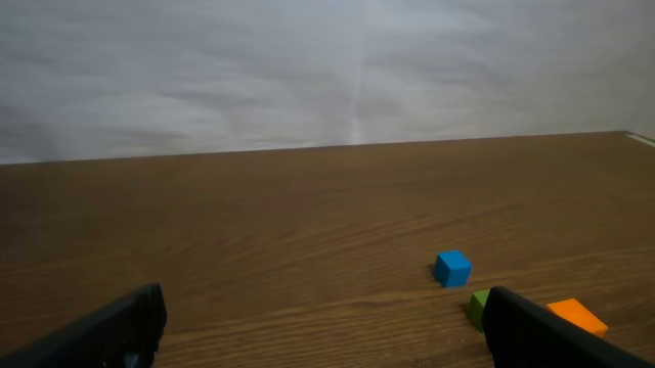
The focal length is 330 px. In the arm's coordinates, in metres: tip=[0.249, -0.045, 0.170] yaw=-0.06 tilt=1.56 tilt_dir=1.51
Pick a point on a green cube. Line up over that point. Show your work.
Green cube: pixel (472, 313)
Where the gripper would land: below the picture
Gap right in the picture: about 0.144 m
Gap up in the picture: about 0.163 m
Picture right, in the arm's axes = (cos(yaw), sin(yaw)) = (cos(-0.06), sin(-0.06)) = (0.998, -0.060)
Picture up, in the arm's axes = (-sin(yaw), cos(yaw)) = (0.060, 0.998)
Move = gap right * picture right + gap up * picture up = 0.144 * (0.998, -0.060) + 0.163 * (0.060, 0.998) = (0.153, 0.154) m
Goal = tip + move = (0.249, -0.045) + (0.153, 0.154) = (0.402, 0.109) m
Length of the move = sqrt(0.153^2 + 0.154^2) = 0.217 m
Already lined up (within 0.02 m)? 0.217 >= 0.02, so no
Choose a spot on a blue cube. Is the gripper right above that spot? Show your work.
Blue cube: pixel (453, 265)
Where the gripper would land: below the picture
Gap right in the picture: about 0.135 m
Gap up in the picture: about 0.207 m
Picture right, in the arm's axes = (cos(yaw), sin(yaw)) = (cos(-0.06), sin(-0.06)) = (0.998, -0.060)
Picture up, in the arm's axes = (-sin(yaw), cos(yaw)) = (0.060, 0.998)
Move = gap right * picture right + gap up * picture up = 0.135 * (0.998, -0.060) + 0.207 * (0.060, 0.998) = (0.147, 0.198) m
Goal = tip + move = (0.249, -0.045) + (0.147, 0.198) = (0.396, 0.153) m
Length of the move = sqrt(0.147^2 + 0.198^2) = 0.247 m
Lined up (within 0.02 m)? 0.247 >= 0.02, so no
